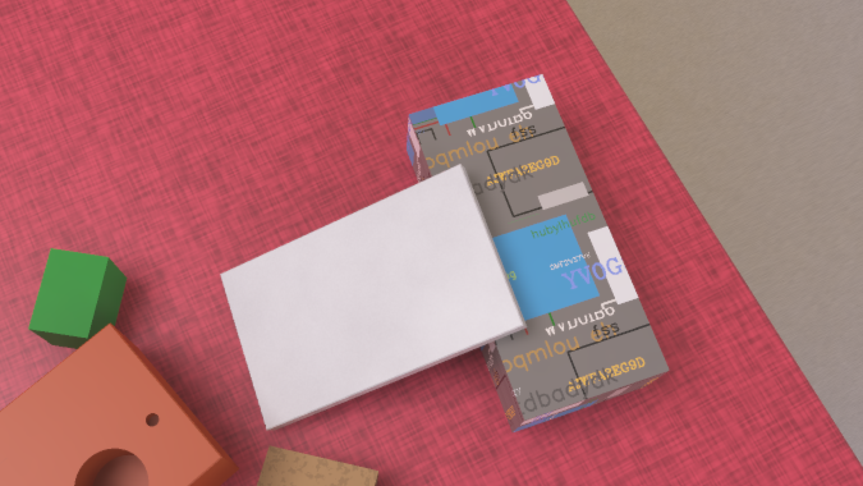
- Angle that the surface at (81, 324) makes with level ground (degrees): 0
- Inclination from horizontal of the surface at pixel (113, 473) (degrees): 0
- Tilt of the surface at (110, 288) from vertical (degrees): 0
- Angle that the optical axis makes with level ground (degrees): 71
